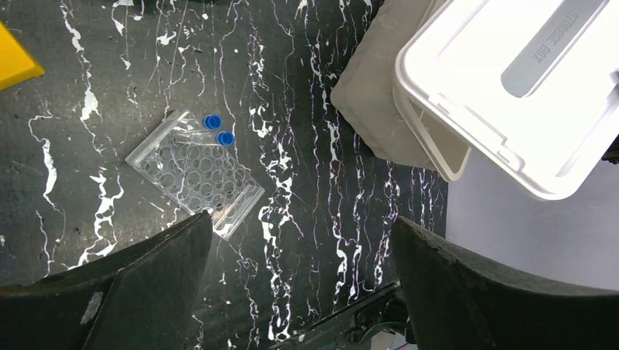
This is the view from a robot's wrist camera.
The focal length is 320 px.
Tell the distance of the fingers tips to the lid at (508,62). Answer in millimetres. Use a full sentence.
Right now, the lid at (508,62) is 294mm from the gripper tips.
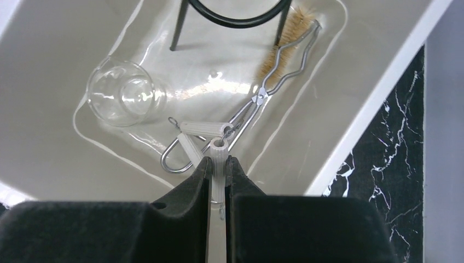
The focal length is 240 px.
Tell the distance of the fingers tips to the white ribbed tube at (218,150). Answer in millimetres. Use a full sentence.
Right now, the white ribbed tube at (218,150) is 16mm from the gripper tips.
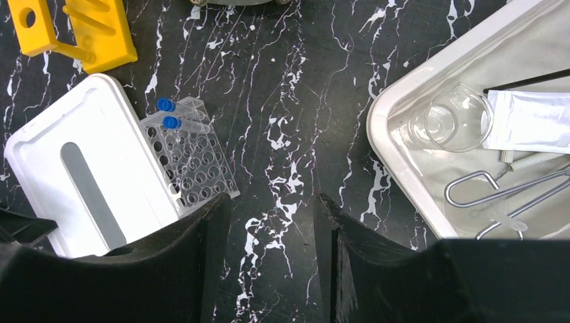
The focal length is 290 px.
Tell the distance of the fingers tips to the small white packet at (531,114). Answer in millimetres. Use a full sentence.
Right now, the small white packet at (531,114) is 295mm from the gripper tips.
